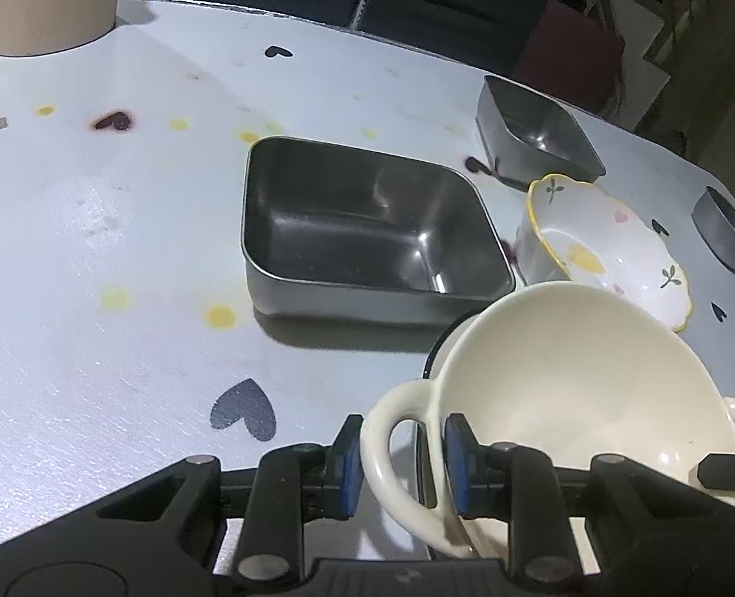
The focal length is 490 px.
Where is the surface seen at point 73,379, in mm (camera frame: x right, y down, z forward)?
(-121, 32, 172)

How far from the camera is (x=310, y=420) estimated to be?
0.197 meters

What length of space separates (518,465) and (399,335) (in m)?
0.150

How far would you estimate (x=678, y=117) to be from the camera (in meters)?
2.148

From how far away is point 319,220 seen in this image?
0.273m

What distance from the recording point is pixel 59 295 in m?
0.192

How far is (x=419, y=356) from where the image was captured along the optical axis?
9.26 inches

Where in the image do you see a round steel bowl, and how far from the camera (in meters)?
[728, 229], 0.437 meters

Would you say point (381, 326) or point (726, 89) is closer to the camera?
point (381, 326)

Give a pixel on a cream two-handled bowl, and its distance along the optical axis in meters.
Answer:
(572,379), 0.201 meters

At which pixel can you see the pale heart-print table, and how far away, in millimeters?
(51, 262), 201 millimeters

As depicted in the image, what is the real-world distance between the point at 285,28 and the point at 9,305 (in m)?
0.405

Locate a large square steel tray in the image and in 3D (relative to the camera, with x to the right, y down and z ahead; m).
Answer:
(370, 223), at (0.001, -0.044, 0.282)

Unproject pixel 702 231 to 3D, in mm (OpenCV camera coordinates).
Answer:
(397, -85, 477)

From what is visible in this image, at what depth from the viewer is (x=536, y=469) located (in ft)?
0.288

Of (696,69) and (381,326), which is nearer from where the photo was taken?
(381,326)

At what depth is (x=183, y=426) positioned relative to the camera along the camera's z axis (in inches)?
6.98

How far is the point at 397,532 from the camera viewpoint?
174 millimetres

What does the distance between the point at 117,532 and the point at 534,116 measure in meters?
0.481

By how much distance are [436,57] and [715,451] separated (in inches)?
20.05

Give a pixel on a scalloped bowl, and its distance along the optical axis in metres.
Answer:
(604, 242), 0.344 metres

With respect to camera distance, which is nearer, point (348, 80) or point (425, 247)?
point (425, 247)

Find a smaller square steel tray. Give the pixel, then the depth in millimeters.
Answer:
(539, 132), 447 millimeters
